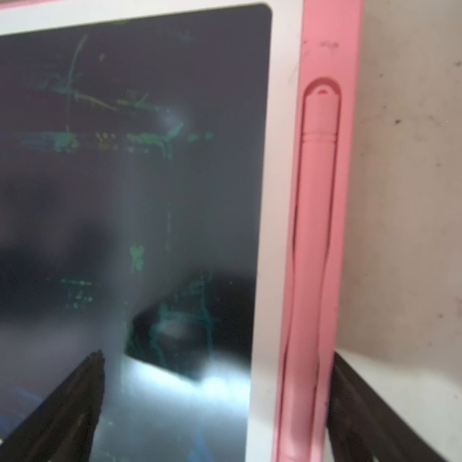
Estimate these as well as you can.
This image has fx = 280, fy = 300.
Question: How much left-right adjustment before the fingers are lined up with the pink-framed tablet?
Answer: 4.7 centimeters left

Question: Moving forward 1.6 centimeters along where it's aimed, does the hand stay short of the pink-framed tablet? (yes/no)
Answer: yes

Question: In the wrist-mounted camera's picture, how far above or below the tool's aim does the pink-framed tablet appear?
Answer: 5.7 centimeters up

